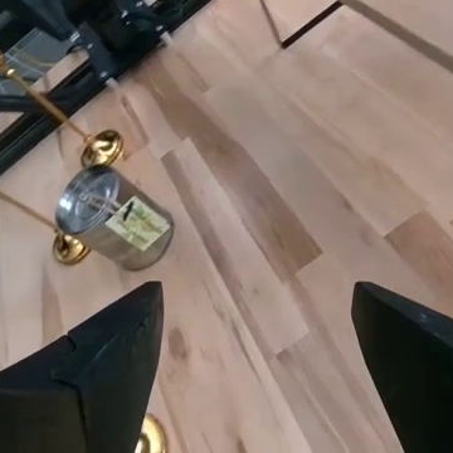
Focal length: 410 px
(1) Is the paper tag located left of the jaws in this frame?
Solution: yes
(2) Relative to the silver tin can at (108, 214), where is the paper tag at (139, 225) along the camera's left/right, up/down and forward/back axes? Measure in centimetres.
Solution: right by 2.4 cm, then down by 1.0 cm, then forward by 1.3 cm
